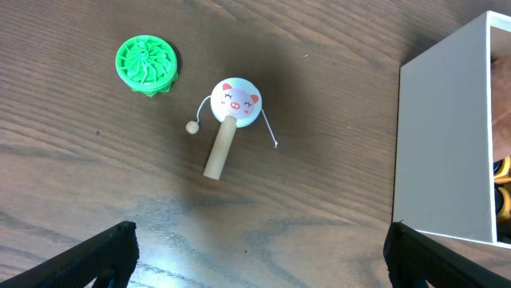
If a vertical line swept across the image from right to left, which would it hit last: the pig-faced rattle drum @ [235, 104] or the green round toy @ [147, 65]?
The green round toy.
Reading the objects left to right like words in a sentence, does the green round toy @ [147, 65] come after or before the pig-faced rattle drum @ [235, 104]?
Before.
